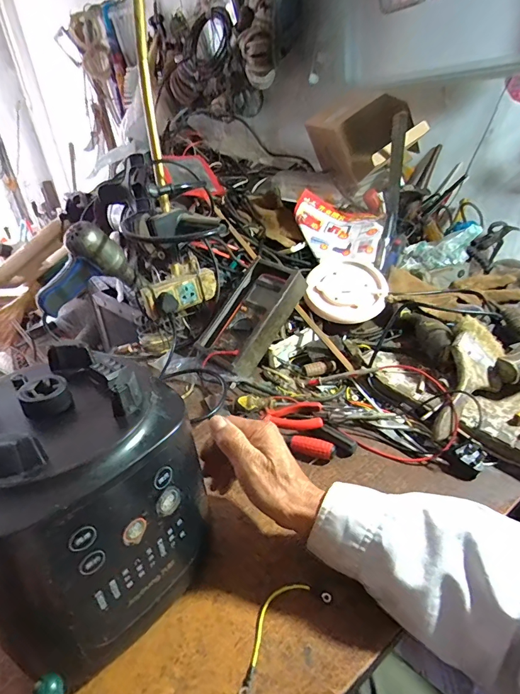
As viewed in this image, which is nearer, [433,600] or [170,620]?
[433,600]

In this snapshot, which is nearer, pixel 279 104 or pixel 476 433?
pixel 476 433

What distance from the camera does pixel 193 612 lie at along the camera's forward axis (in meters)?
0.351

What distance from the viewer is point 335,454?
1.663 ft

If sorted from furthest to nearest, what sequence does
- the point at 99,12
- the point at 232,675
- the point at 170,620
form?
the point at 99,12
the point at 170,620
the point at 232,675

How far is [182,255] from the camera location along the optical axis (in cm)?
77.1

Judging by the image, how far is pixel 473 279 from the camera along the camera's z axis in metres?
0.789

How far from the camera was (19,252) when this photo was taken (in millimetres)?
1506

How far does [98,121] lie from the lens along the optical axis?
7.492ft

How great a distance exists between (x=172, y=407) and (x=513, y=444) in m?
0.426

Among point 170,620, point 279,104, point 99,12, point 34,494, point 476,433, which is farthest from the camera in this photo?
point 99,12

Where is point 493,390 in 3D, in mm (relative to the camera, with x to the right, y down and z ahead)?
(340, 63, 570)

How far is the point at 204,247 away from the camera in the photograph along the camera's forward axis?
765 mm

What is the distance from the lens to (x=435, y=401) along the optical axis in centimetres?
54.7

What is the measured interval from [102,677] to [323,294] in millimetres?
619

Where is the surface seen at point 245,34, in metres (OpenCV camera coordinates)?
(-0.044, -0.924, 1.159)

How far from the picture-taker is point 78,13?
6.669 ft

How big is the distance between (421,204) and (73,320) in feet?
5.255

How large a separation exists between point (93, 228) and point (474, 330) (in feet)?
1.959

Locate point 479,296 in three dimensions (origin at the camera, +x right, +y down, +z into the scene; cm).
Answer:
(40.7, -9.4, 72.6)

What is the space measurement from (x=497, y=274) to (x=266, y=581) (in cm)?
76.7

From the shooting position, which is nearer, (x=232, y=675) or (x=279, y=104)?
(x=232, y=675)

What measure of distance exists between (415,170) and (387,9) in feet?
1.306
